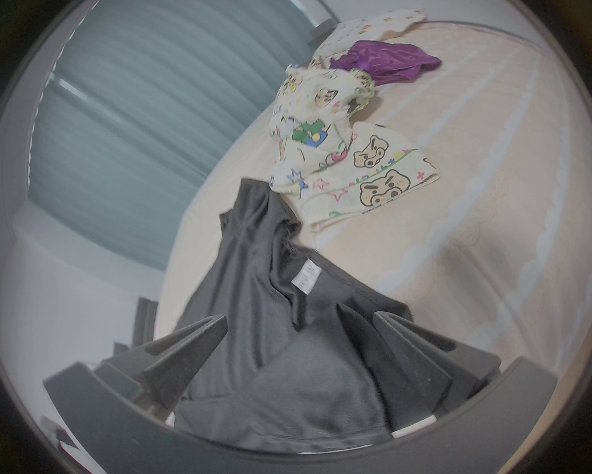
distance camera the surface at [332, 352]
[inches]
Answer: Measured from the camera, the surface at [332, 352] is 4.1 inches away.
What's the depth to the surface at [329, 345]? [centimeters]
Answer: In this image, the depth of the surface at [329, 345] is roughly 10.8 centimeters.
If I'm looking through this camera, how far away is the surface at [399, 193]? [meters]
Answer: From the lens, the surface at [399, 193] is about 0.130 meters away.
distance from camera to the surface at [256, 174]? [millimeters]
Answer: The z-distance from the camera to the surface at [256, 174] is 379 millimeters.
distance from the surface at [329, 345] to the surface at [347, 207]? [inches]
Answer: The segment joining the surface at [329, 345] and the surface at [347, 207] has a length of 5.0 inches.
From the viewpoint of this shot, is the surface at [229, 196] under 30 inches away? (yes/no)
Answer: yes
